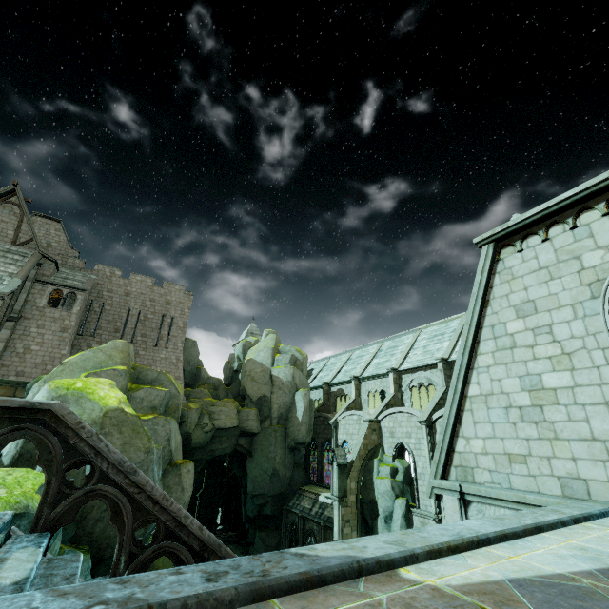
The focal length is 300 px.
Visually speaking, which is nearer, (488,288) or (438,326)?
(488,288)

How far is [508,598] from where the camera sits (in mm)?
2068

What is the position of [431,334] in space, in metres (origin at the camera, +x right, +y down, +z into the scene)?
(14.01, 3.31, 33.59)

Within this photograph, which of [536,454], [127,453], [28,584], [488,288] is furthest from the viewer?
[127,453]

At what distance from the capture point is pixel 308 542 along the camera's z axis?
2650 cm

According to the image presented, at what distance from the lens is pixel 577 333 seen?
6258 millimetres

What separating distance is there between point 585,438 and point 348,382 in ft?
107

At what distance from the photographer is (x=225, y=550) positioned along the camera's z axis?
13.2ft

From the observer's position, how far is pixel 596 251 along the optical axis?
20.7 ft

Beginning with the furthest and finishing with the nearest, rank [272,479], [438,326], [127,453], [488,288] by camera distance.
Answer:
[438,326] > [272,479] > [127,453] > [488,288]

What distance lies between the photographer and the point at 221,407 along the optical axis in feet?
101

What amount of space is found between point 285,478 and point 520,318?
30.5m

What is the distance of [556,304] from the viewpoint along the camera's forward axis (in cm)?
670

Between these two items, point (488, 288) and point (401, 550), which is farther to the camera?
point (488, 288)

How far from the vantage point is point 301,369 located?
119 ft

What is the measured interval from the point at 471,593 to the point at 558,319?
645 centimetres

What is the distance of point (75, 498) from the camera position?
351 cm

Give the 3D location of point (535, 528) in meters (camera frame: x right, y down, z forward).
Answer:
(2.72, 2.64, 3.59)

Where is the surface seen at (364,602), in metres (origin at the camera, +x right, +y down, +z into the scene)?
(0.39, 1.90, 1.94)

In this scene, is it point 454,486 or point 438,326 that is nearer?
point 454,486

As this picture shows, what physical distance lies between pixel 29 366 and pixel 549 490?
31050 mm

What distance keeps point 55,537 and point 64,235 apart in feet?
124

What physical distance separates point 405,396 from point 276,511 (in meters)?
17.3
